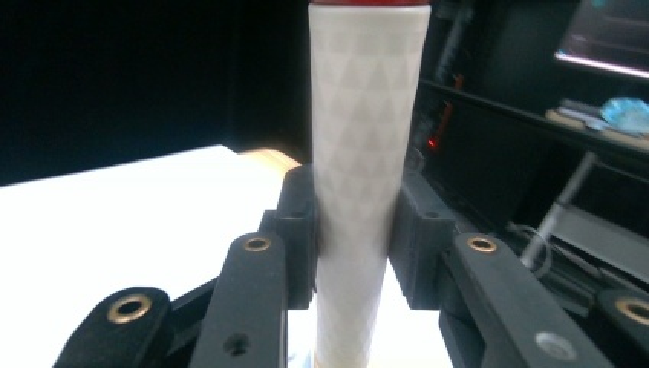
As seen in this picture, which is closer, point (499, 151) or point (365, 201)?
point (365, 201)

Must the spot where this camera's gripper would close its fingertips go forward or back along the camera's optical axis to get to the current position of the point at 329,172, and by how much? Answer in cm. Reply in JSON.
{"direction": "back", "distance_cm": 3.1}

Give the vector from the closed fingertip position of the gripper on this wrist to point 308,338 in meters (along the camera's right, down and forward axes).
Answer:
(-0.020, 0.107, 0.132)

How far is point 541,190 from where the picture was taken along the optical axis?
143.2 cm

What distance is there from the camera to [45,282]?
244mm

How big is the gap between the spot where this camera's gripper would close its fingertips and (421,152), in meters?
1.871

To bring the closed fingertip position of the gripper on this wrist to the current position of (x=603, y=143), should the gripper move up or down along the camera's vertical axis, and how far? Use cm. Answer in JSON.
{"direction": "up", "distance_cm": 10.4}

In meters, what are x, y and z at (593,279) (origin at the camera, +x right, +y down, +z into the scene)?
(1.254, 0.448, 1.538)

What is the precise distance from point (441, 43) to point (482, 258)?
6.322ft

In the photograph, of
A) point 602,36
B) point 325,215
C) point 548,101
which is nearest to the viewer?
point 325,215

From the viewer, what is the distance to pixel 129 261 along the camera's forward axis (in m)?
0.276

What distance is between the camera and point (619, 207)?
1.226 meters

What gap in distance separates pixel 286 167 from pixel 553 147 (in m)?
1.321

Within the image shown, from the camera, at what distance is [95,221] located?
0.312m

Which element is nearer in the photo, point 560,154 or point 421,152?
point 560,154

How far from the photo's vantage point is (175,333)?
0.207 ft

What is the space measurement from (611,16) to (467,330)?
5.639ft

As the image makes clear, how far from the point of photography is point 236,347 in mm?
50

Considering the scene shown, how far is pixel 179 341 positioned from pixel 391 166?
58 mm

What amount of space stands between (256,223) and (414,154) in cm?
160.5

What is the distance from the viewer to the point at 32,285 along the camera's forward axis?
23.9 centimetres

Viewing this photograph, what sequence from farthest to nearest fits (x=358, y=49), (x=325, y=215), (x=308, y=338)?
(x=308, y=338) > (x=325, y=215) > (x=358, y=49)

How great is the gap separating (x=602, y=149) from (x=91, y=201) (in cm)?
103.3

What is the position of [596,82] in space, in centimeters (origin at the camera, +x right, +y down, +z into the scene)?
(108.3, -40.4, 131.3)

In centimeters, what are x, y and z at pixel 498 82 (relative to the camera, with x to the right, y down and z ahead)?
(86.6, -50.4, 164.4)

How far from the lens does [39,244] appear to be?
0.275 meters

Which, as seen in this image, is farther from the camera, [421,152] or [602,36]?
[421,152]
